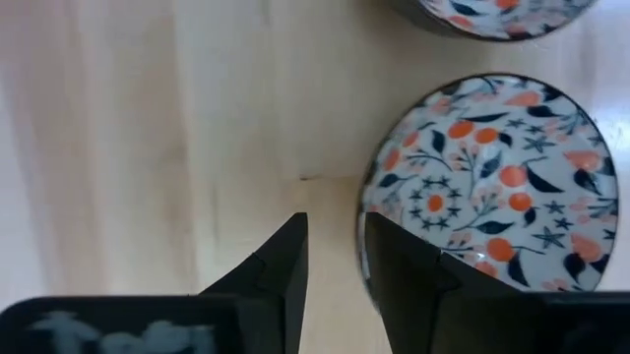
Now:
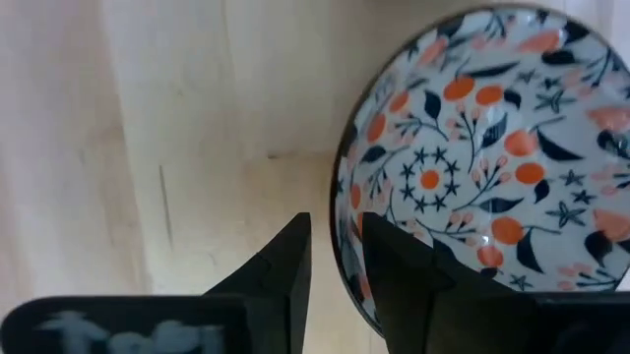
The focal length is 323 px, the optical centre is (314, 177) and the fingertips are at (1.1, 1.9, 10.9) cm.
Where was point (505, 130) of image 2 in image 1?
[499, 164]
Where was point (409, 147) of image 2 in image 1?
[418, 176]
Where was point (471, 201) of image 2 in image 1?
[469, 223]
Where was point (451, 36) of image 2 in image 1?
[452, 94]
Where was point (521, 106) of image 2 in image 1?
[512, 146]
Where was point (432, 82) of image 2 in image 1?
[439, 124]
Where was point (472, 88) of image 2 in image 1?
[472, 129]
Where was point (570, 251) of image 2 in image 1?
[551, 268]
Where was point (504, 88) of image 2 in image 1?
[498, 131]
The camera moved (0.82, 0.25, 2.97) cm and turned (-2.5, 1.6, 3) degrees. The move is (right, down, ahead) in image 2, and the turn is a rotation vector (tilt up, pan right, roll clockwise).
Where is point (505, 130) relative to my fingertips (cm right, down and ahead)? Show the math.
Match in image 1: (499, 164)
Lens distortion: small
With the camera's turn undone = (499, 164) rotated by (2.5, -1.6, -3) degrees = (487, 141)
Disparity in x = 487 - 505 = -18 px
Pixels from centre = 487 - 314 = 173 px
Depth = (focal length * move right - pixels from centre * move ahead) / disparity = (323 * 0.82 - 173 * 2.97) / (-18) = (264.86 - 513.81) / (-18) = -248.95 / (-18) = 13.8 cm
Right of the camera = (x - centre x) * depth / focal length = (505 - 314) * 13.8 / 323 = 8.2 cm
Down from the camera = (y - centre y) * depth / focal length = (130 - 177) * 13.8 / 323 = -2.0 cm
Offset = (right, down, depth) - fingertips = (8.2, -2.0, 13.8) - (1.1, 1.9, 10.9) = (7.1, -3.9, 2.9) cm
Would closing now pinch that exact spot? no
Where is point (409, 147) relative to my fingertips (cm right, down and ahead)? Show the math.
Match in image 1: (418, 176)
Lens distortion: small
With the camera's turn undone = (418, 176) rotated by (2.5, -1.6, -3) degrees = (408, 157)
Disparity in y = 157 - 147 = 10 px
Pixels from centre = 157 - 177 = -20 px
Depth = (focal length * move down - pixels from centre * move ahead) / disparity = (323 * 0.25 - (-20) * 2.97) / 10 = (80.75 - (-59.4)) / 10 = 140.15 / 10 = 14.0 cm
Right of the camera = (x - centre x) * depth / focal length = (409 - 314) * 14.0 / 323 = 4.1 cm
Down from the camera = (y - centre y) * depth / focal length = (147 - 177) * 14.0 / 323 = -1.3 cm
Offset = (right, down, depth) - fingertips = (4.1, -1.3, 14.0) - (1.1, 1.9, 10.9) = (3.0, -3.2, 3.1) cm
Would closing now pinch that exact spot? no
